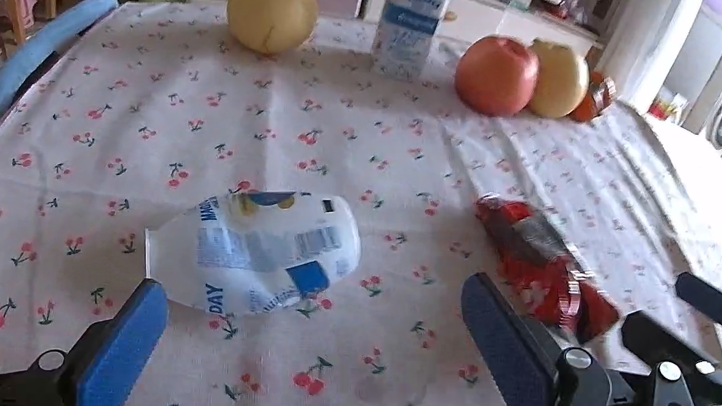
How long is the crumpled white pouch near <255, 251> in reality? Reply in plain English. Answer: Around 9.3 cm, longest side.
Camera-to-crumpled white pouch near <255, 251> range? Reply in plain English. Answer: 15.4 cm.
